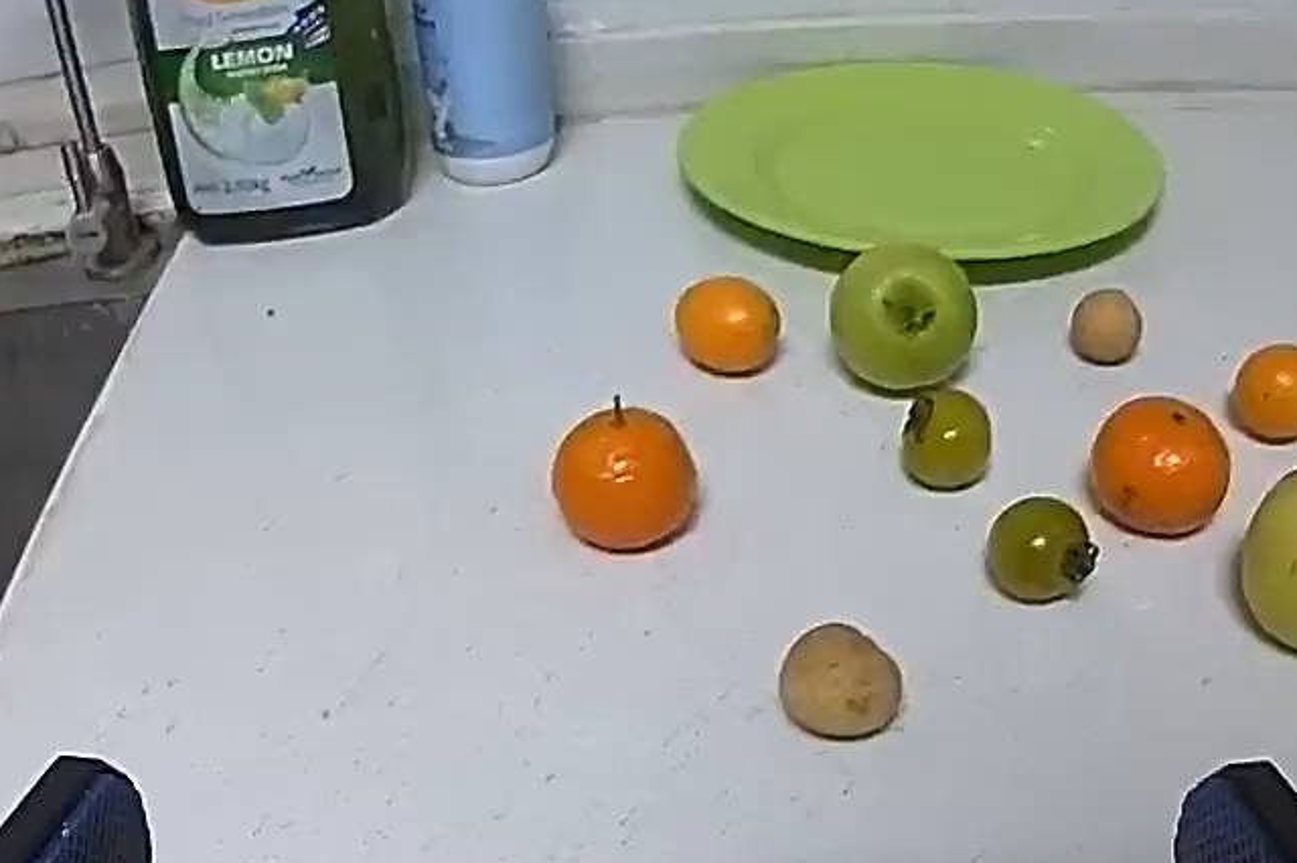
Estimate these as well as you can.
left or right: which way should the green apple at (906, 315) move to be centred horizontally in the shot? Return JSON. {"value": "left"}
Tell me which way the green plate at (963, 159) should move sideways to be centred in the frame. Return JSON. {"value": "left"}
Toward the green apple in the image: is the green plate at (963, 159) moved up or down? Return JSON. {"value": "down"}
